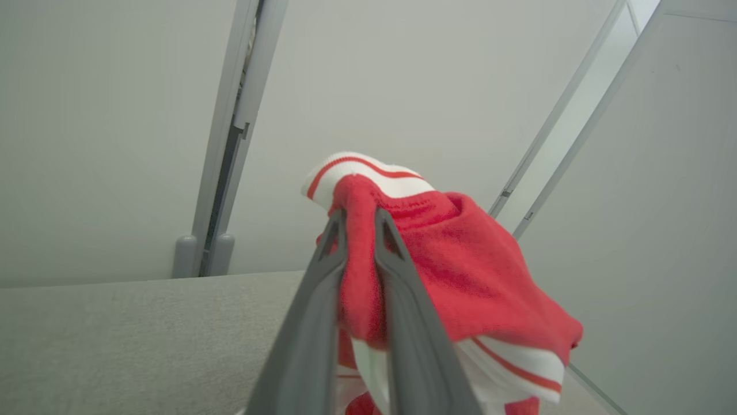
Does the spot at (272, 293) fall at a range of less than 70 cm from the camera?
yes

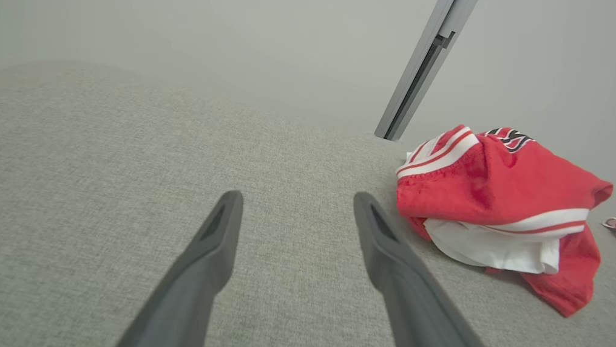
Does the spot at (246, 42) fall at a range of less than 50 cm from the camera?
no

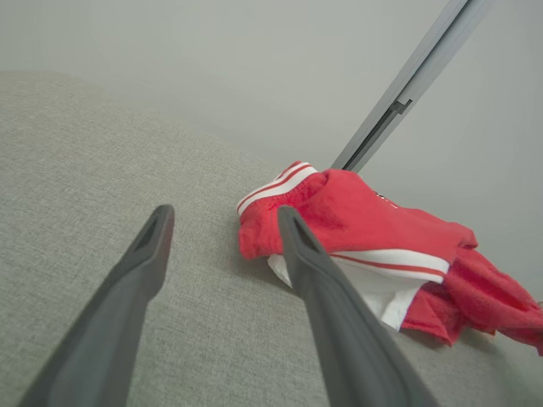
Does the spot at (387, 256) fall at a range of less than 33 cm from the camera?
yes

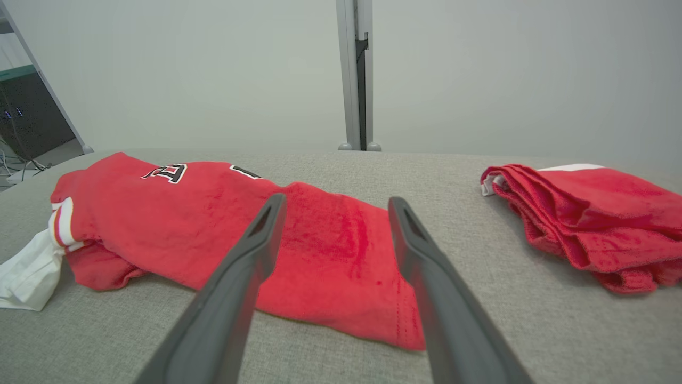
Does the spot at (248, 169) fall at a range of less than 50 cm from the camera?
yes

